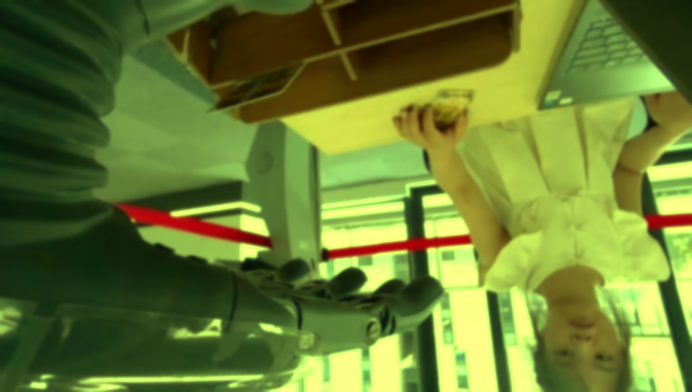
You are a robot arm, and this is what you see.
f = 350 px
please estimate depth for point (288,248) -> 1133 mm.
